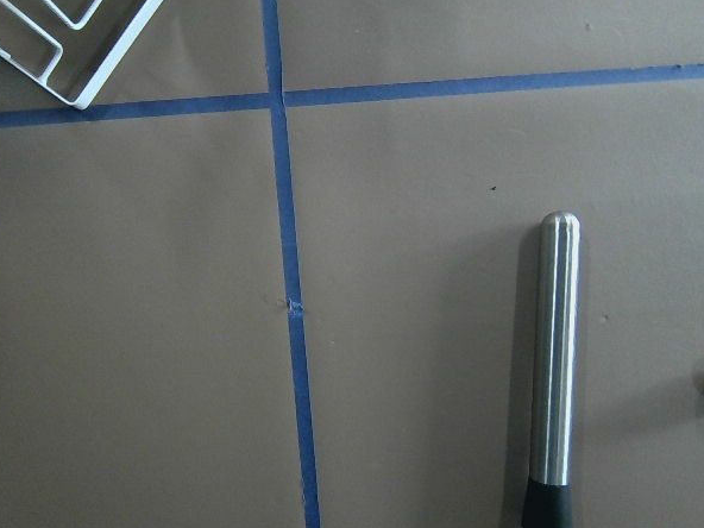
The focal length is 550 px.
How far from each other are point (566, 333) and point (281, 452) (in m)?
0.200

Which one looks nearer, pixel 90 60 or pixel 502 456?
pixel 90 60

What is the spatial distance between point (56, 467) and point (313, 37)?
0.325 metres

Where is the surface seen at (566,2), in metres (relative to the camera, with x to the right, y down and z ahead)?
(0.140, -0.170, 0.362)

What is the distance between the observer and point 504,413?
37.2 cm

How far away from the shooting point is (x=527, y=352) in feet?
1.217

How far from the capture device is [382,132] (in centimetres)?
36.0

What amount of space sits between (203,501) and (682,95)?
0.415m

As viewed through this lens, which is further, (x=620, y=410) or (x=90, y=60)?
(x=620, y=410)

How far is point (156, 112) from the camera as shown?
351 mm

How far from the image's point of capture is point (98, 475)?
35.9cm

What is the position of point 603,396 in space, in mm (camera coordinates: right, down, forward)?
(170, 90, 375)

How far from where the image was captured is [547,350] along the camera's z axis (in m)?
0.354

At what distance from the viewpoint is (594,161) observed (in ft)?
1.207

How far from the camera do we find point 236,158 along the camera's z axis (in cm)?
35.5

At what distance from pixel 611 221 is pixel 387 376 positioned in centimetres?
18.1

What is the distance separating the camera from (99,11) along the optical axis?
0.344 meters

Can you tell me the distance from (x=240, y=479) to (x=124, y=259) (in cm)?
16.3

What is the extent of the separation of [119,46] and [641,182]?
348mm

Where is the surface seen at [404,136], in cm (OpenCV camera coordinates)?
(3.4, -8.3, 36.1)
